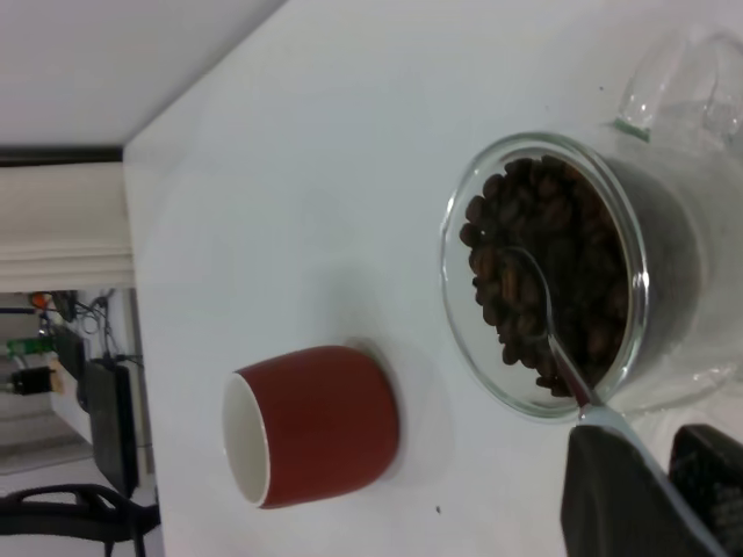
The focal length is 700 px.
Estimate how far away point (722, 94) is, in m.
0.237
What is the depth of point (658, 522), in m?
0.092
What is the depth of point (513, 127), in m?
0.323
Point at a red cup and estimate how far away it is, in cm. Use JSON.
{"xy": [310, 426], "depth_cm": 39.4}
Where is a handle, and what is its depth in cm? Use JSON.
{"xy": [685, 84], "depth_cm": 24.8}
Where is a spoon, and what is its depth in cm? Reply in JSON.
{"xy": [594, 412], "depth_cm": 19.1}
